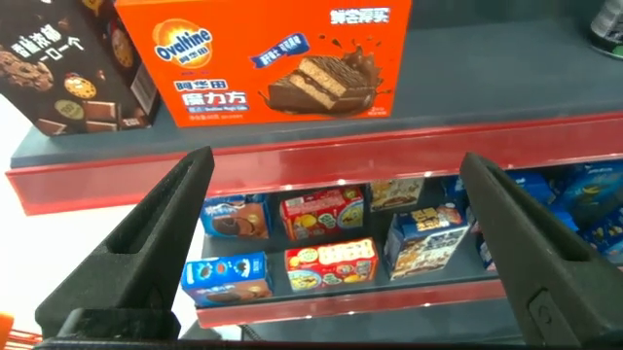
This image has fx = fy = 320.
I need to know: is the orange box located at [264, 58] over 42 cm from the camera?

no

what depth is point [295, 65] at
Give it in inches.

That's 8.0 in.

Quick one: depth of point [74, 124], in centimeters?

Around 23.7 cm.

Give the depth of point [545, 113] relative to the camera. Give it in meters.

About 0.233 m from the camera.

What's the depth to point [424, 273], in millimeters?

534 mm, roughly.

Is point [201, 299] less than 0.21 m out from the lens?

no

